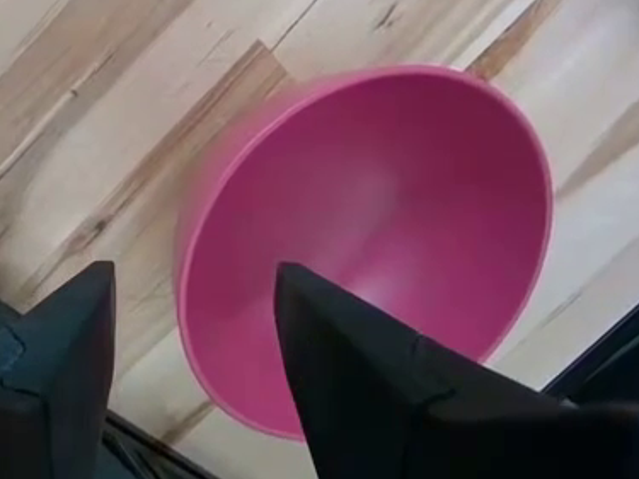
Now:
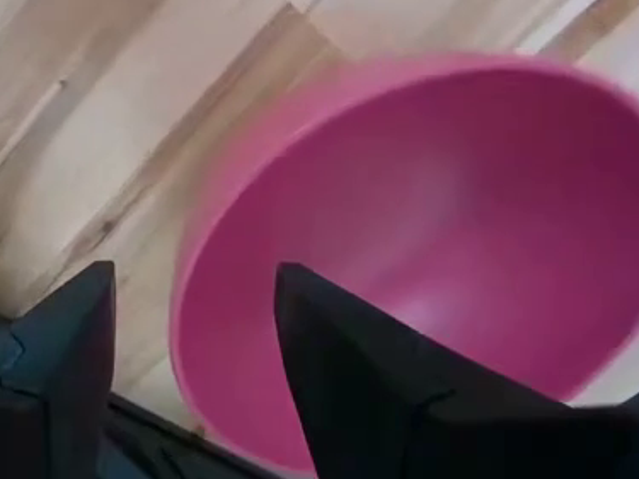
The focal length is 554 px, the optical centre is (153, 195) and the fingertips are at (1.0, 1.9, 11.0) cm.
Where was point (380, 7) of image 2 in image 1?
[327, 50]
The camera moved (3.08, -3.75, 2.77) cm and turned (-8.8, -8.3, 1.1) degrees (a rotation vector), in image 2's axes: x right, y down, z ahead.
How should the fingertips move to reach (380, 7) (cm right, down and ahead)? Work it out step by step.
Match in image 1: (327, 50)
Lens distortion: small
Corrected for the turn = (327, 50) rotated by (8.8, 8.3, -1.1) degrees = (429, -63)
Shift in y = -63 - 7 = -70 px
Pixels from centre = -63 - 195 = -258 px
Depth = (focal length * move down - pixels from centre * move ahead) / shift = (554 * (-3.75) - (-258) * 2.77) / (-70) = (-2077.5 - (-714.66)) / (-70) = -1362.84 / (-70) = 19.5 cm
Right of the camera = (x - centre x) * depth / focal length = (380 - 153) * 19.5 / 554 = 8.0 cm
Down from the camera = (y - centre y) * depth / focal length = (7 - 195) * 19.5 / 554 = -6.6 cm
Offset = (right, down, depth) - fingertips = (8.0, -6.6, 19.5) - (1.0, 1.9, 11.0) = (7.0, -8.5, 8.5) cm
If I closed now, would that point be between the fingertips? no
